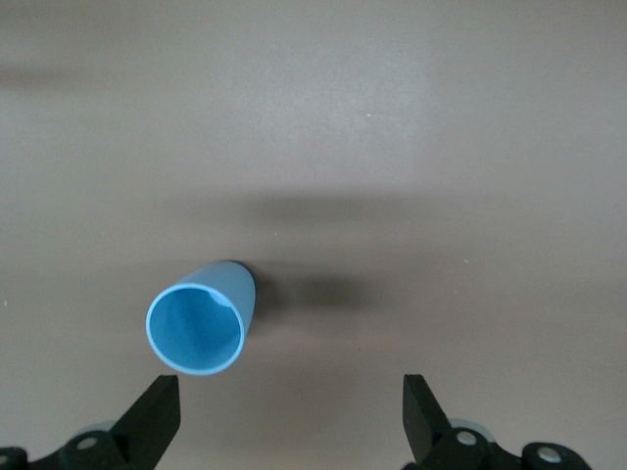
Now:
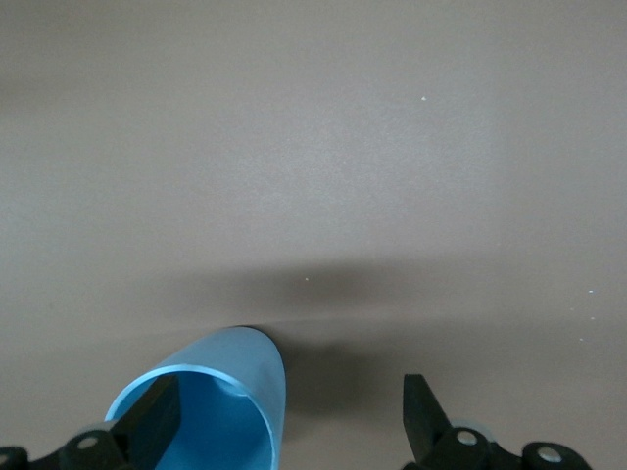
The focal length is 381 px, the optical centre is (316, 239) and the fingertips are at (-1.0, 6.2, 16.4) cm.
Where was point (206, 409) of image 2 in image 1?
[204, 309]
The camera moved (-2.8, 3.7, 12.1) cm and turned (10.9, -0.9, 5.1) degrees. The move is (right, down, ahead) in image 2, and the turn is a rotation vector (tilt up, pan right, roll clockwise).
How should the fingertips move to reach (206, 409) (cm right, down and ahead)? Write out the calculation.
Same point in image 1: (204, 309)
Lens distortion: small, but the point shifts too little to triangulate reliably
Estimated depth ≈ 24.0 cm
Right of the camera ≈ -7.0 cm
Down from the camera ≈ 10.9 cm
Offset = (right, down, depth) - fingertips = (-7.0, 10.9, 24.0) - (-1.0, 6.2, 16.4) = (-6.0, 4.7, 7.6) cm
Between the fingers? no
